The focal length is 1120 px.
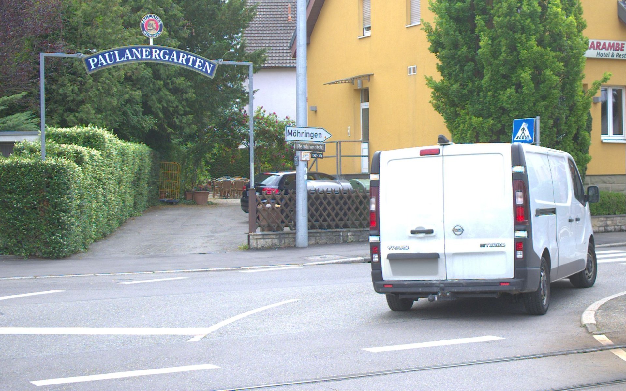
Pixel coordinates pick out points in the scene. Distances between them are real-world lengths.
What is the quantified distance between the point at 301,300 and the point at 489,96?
47.8 ft

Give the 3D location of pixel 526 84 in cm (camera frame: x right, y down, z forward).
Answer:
(525, -259, 2728)

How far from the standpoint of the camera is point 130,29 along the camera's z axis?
112 ft

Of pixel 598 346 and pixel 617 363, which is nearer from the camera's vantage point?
pixel 617 363

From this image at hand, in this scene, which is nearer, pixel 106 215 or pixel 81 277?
pixel 81 277

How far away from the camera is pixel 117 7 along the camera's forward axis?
3434cm

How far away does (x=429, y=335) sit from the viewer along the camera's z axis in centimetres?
1126

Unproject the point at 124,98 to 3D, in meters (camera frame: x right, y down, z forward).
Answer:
(-5.69, -2.82, 34.06)

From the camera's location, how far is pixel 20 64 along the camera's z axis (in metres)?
30.0

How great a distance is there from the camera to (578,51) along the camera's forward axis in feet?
89.9

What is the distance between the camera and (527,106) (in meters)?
26.7

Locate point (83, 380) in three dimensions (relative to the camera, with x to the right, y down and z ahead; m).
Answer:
(-1.82, 1.50, 8.95)

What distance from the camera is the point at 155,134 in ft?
129

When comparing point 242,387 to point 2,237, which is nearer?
point 242,387

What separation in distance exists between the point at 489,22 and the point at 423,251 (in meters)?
16.3

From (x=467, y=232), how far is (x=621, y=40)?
21476 millimetres

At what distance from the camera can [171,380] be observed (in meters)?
8.88

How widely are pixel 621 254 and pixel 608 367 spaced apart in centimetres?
1503

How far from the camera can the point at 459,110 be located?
2839cm

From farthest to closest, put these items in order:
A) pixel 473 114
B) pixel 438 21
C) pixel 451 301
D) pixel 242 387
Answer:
pixel 438 21, pixel 473 114, pixel 451 301, pixel 242 387

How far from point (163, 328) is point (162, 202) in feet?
87.5

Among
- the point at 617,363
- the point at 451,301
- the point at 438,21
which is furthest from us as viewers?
the point at 438,21

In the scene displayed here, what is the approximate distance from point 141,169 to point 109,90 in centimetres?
476
